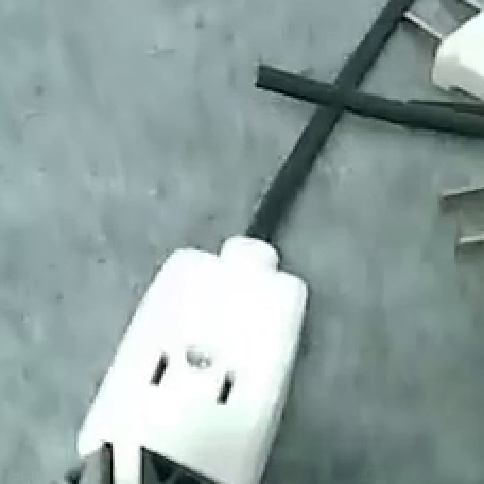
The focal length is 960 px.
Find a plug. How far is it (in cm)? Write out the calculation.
Location: (200, 374)
Edges: (117, 353), (284, 405)
Apparent size = √((284 − 117)² + (405 − 353)²) = 175 px
Actual size ≈ 3.0 cm
Depth = focal length × actual size / apparent size = 960 × 3.0 / 175 = 16.5 cm
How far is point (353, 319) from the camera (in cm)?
19.3
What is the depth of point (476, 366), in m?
0.19
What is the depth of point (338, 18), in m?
0.23
